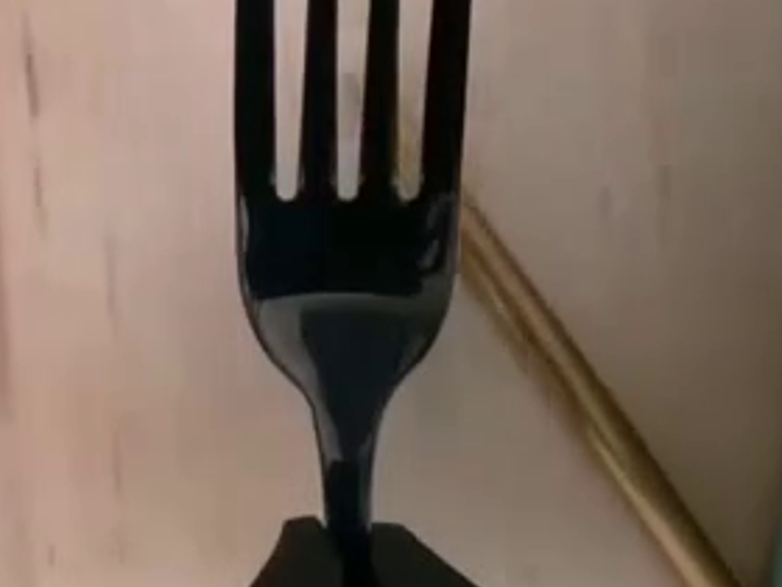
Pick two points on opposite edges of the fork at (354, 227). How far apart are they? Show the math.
Actual size ≈ 2.3 cm
Opposite edges: (239, 222), (457, 232)
Size in the image = √((457 − 239)² + (232 − 222)²) = 218 px
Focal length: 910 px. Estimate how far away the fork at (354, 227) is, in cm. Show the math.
Distance from the camera = focal length × actual size / size in the image = 910 × 2.3 / 218 = 9.6 cm
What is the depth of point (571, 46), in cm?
11.5
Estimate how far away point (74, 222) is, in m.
0.121
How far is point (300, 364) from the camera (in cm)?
9.6
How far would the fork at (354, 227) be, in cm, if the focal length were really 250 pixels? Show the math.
Distance from the camera = focal length × actual size / size in the image = 250 × 2.3 / 218 = 2.6 cm
